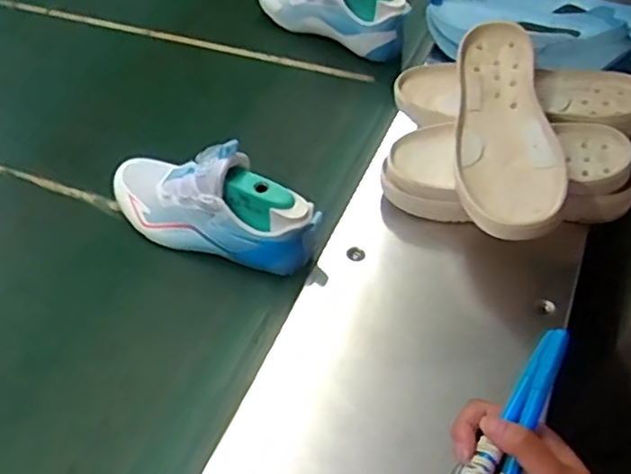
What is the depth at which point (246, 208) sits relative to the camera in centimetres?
63.8

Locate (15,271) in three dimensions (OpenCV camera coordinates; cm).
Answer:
(-31.8, 3.7, 70.4)

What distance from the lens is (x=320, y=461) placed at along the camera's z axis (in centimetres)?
51.6

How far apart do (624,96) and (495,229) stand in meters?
0.234

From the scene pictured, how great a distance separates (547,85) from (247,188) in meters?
0.335

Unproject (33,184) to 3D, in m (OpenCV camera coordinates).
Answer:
(-0.329, -0.062, 0.775)

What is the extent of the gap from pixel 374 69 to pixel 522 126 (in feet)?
0.931

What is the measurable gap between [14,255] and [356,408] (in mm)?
417

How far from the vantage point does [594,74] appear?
27.20 inches

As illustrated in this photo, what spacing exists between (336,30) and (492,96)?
315 millimetres

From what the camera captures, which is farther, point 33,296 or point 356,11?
point 356,11

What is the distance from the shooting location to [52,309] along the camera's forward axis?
675 millimetres

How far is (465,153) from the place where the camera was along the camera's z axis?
2.060 feet

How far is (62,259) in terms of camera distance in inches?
27.98

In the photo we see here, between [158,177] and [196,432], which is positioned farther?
[158,177]

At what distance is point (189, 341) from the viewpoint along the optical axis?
0.632 m

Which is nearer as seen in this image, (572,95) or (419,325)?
(419,325)

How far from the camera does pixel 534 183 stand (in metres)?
0.593

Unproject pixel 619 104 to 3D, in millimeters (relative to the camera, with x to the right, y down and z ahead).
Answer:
(308, -134, 670)

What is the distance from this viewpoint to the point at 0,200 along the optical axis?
0.765 meters

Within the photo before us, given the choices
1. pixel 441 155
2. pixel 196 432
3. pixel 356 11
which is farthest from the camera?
pixel 356 11

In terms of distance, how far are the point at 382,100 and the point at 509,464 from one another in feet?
1.768

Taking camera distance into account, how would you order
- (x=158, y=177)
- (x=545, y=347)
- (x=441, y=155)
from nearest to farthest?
1. (x=545, y=347)
2. (x=441, y=155)
3. (x=158, y=177)
